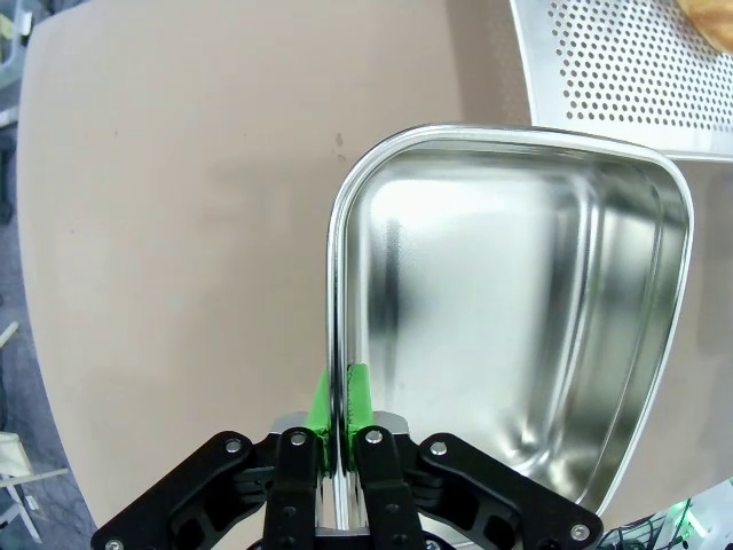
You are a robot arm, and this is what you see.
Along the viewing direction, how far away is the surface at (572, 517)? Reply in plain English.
7.5 cm.
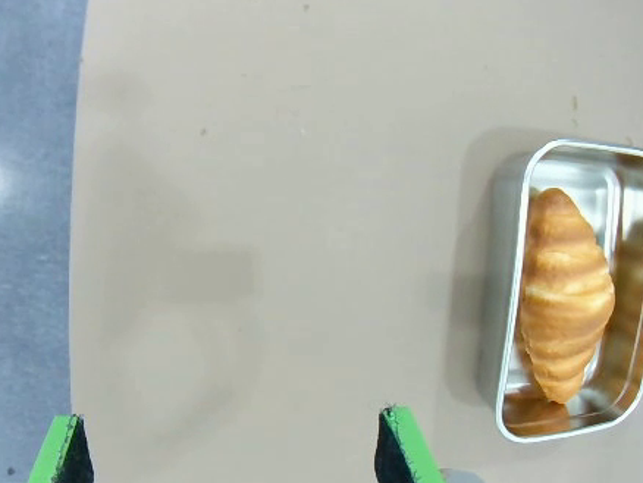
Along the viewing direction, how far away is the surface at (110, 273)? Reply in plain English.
30.0 cm.
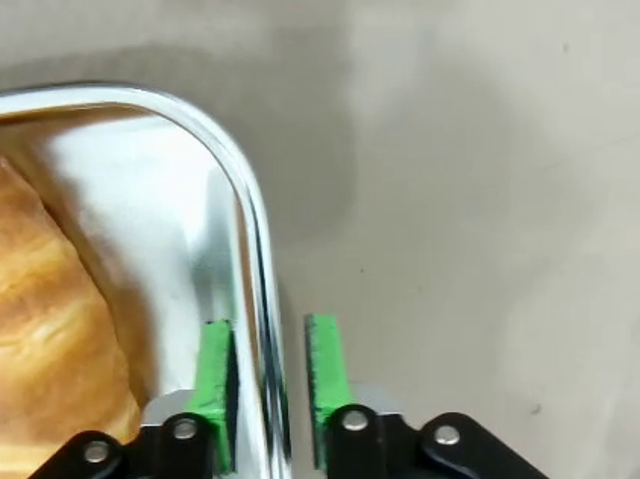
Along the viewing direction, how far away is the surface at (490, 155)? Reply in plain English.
15.3 cm.
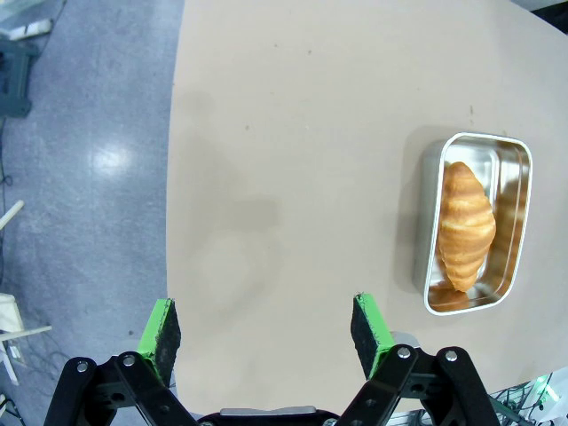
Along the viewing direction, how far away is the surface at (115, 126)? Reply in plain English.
106.8 cm.
